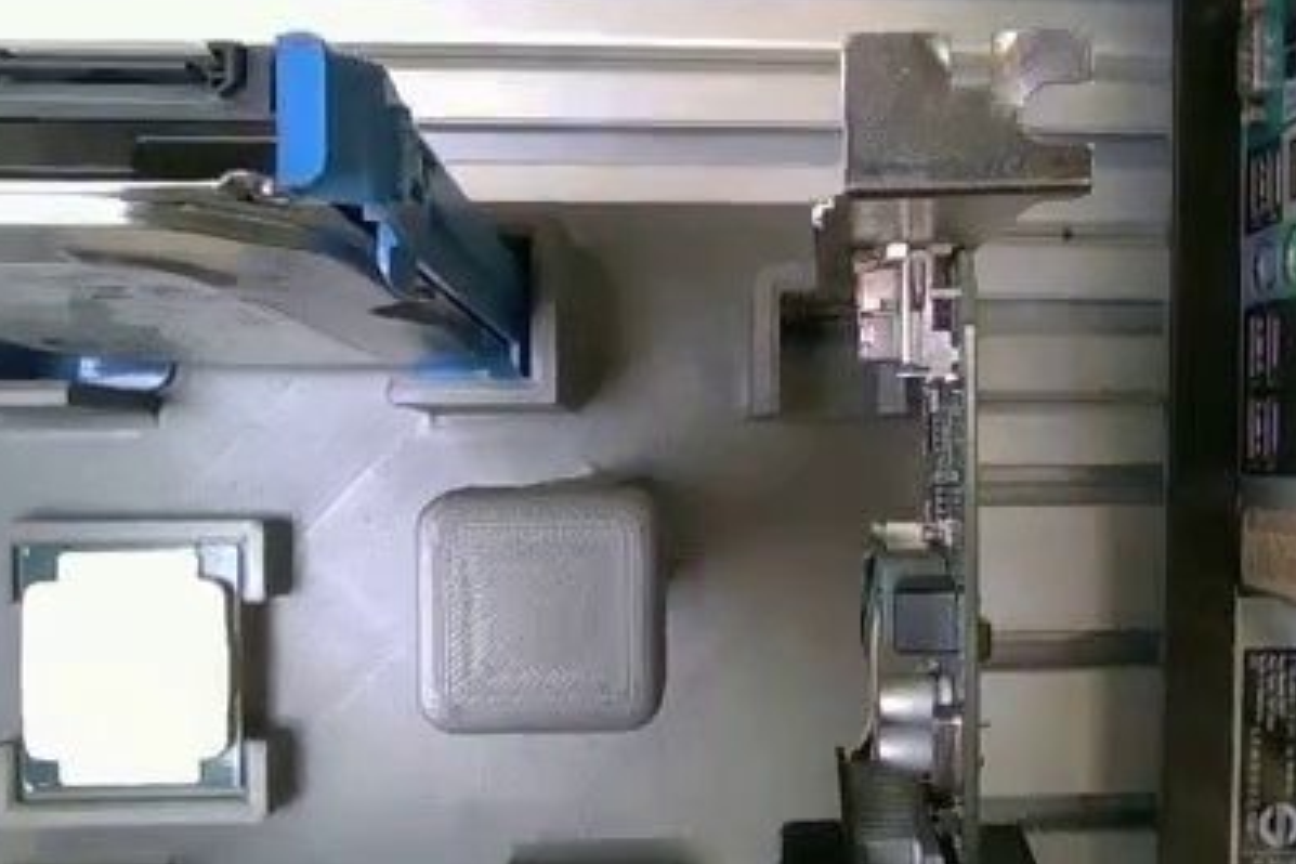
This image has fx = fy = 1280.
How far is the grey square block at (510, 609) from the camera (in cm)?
14.9
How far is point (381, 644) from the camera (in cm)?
28.5
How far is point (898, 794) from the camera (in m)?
0.145
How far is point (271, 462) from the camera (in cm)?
28.4
